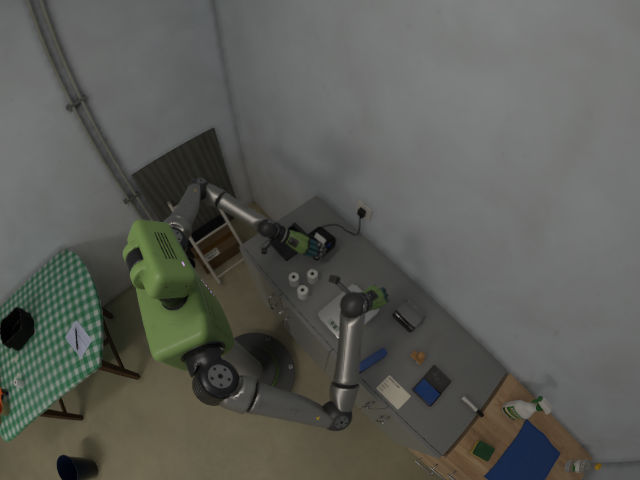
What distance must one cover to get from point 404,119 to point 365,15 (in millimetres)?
341

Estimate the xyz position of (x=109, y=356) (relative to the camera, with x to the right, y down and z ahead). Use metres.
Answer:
(-1.641, 0.908, 1.734)

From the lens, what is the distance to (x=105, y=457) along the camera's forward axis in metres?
1.29

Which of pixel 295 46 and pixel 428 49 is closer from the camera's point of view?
pixel 428 49

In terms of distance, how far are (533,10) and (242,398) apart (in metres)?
1.06

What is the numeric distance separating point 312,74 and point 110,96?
3.503 ft

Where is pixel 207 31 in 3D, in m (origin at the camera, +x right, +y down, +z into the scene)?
(-0.619, -1.147, 1.236)

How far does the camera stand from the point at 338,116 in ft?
3.41

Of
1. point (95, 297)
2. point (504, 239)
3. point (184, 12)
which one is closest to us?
point (504, 239)

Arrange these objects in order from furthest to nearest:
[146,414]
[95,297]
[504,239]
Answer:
1. [146,414]
2. [95,297]
3. [504,239]

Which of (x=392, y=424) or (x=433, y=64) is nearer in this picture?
(x=433, y=64)

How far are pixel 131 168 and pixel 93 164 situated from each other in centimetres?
25.7

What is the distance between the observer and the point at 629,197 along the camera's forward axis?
0.37 meters

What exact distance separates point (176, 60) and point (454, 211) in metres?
1.55

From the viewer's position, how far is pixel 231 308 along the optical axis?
2015mm

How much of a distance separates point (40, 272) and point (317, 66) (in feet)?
6.67

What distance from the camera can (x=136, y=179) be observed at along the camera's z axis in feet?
5.08

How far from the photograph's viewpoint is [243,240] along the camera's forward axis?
2.33m

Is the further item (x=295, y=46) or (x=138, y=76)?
(x=138, y=76)

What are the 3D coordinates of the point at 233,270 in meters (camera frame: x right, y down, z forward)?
(-0.669, 0.236, 2.182)

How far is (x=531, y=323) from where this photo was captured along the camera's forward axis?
0.81 meters

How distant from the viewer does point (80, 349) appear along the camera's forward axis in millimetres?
1062

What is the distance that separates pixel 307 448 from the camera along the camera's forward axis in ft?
4.94
